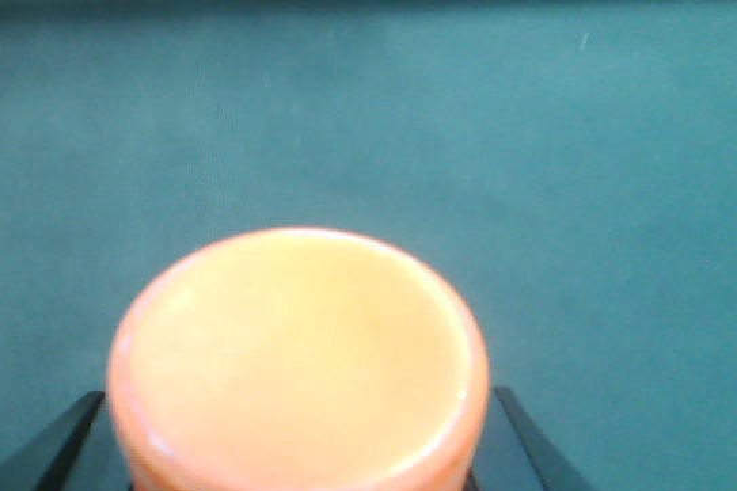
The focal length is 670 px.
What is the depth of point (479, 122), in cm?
69.2
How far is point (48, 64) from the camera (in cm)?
76.2
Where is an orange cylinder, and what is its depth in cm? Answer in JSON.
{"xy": [299, 369], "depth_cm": 8.7}
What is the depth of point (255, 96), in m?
0.719
